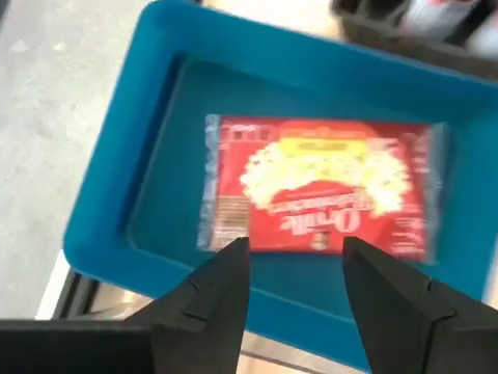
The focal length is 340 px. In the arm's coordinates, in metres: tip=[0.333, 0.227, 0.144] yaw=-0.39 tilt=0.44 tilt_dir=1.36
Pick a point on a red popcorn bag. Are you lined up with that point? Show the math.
Red popcorn bag: at (323, 187)
Where the gripper would land: (299, 232)
Gap right in the image ~ 0.018 m
Gap up in the image ~ 0.031 m
Image right, in the arm's axes = (cos(yaw), sin(yaw)) = (cos(-0.39), sin(-0.39)) = (0.925, -0.380)
Image up, in the arm's axes = (-sin(yaw), cos(yaw)) = (0.380, 0.925)
Move = gap right * image right + gap up * image up = 0.018 * (0.925, -0.380) + 0.031 * (0.380, 0.925) = (0.028, 0.022) m
Target = tip + move = (0.333, 0.227) + (0.028, 0.022) = (0.361, 0.249) m
Length of the move = sqrt(0.028**2 + 0.022**2) = 0.036 m
Lined up (within 0.02 m)? 0.036 >= 0.02, so no
